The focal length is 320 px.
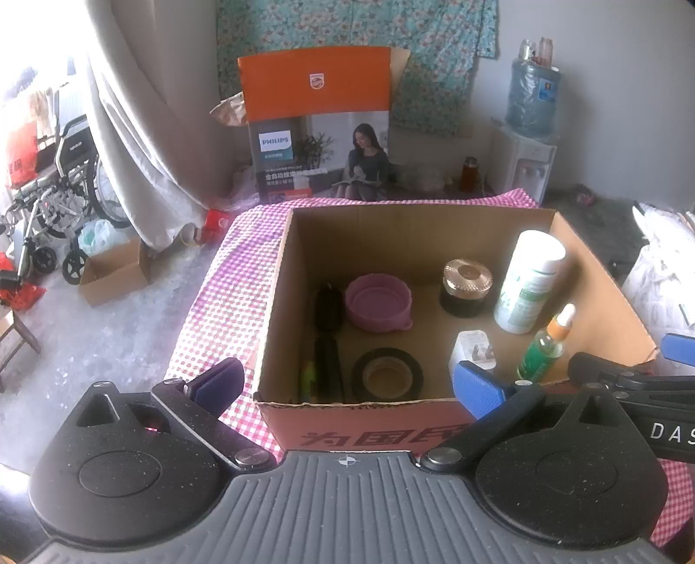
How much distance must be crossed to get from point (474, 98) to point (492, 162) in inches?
13.75

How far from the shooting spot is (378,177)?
102.1cm

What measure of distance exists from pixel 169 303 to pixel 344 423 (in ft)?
3.44

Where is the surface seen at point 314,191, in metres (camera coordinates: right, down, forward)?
(-0.114, -0.310, 1.036)

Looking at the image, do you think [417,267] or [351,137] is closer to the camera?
[417,267]

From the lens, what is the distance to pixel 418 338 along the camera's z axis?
330 mm

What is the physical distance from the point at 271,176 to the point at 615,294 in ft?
3.18

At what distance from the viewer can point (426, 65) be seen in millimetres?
1245

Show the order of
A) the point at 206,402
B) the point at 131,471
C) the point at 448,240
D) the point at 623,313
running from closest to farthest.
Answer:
the point at 131,471, the point at 206,402, the point at 623,313, the point at 448,240

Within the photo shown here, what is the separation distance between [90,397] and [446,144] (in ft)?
5.63

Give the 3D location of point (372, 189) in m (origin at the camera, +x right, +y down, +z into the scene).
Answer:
(0.080, -0.322, 1.048)

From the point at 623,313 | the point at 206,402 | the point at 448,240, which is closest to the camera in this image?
the point at 206,402

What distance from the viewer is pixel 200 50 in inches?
39.93

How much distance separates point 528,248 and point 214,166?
1.32m

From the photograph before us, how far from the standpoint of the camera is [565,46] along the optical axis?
1.04m

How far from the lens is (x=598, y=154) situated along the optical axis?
1.40 metres

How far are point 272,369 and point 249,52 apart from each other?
5.236 feet

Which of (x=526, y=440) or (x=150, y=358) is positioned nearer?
(x=526, y=440)

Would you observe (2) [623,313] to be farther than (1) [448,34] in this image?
No

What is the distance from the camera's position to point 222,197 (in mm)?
1247

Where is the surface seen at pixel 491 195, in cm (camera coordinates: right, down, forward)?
(72.3, -46.1, 150.3)

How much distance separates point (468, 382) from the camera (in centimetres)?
11.4

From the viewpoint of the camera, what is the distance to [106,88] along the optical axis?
2.250 ft
